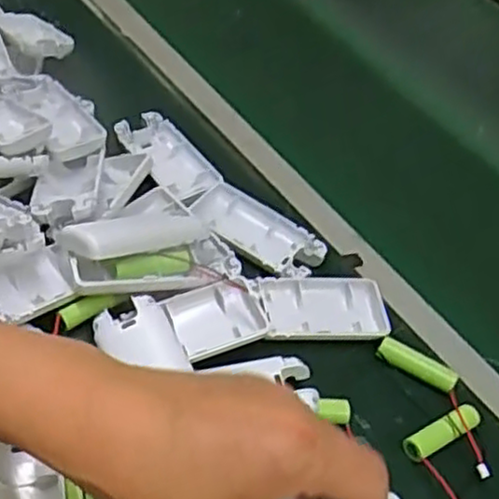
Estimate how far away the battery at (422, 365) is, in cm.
44.6
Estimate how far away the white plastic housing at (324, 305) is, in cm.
46.8
